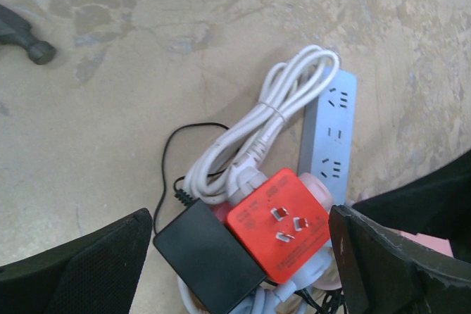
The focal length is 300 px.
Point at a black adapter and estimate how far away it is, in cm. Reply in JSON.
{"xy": [207, 257], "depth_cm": 20.1}
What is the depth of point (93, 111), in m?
0.235
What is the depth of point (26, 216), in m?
0.215
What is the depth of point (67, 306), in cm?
8.3
